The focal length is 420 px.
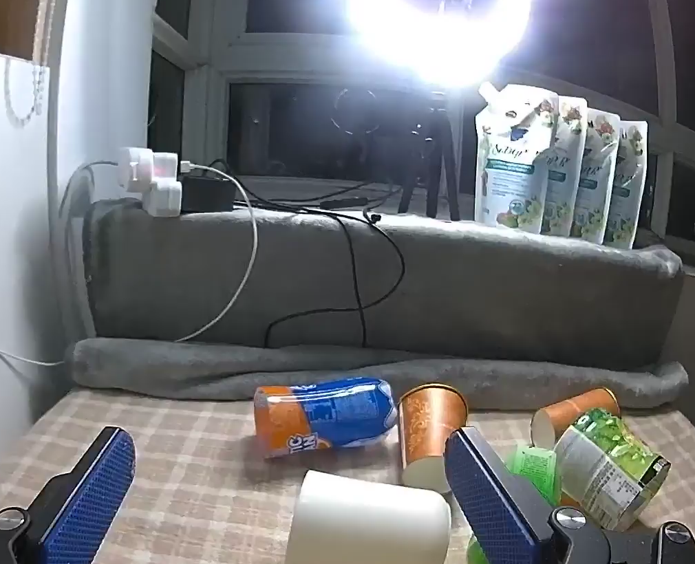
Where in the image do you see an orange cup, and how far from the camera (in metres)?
[429,432], 0.335 metres

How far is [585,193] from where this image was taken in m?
0.597

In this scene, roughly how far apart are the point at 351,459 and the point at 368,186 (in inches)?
39.38

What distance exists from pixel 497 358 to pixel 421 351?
0.342 ft

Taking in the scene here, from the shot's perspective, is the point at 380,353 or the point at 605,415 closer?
the point at 605,415

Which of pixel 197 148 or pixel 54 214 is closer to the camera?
pixel 54 214

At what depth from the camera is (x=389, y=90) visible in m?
1.185

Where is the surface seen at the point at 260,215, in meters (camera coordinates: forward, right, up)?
(0.459, -0.095, 0.074)

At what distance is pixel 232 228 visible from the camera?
453 mm

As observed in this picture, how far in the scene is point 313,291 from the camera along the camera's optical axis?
1.561 ft

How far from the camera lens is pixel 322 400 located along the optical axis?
1.181ft

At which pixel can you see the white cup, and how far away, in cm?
(367,535), 21.5 cm

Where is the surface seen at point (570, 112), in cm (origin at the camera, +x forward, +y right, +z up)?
(56.3, 35.6, 26.8)

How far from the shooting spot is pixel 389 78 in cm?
114.3

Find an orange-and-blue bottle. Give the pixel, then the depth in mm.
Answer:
(325,415), 354 mm

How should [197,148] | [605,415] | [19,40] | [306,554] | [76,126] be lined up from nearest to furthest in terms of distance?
[306,554], [605,415], [19,40], [76,126], [197,148]

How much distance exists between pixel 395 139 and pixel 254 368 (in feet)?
3.256

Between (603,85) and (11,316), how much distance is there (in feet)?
5.580

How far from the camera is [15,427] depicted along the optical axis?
14.05 inches

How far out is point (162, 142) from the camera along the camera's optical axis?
3.284ft
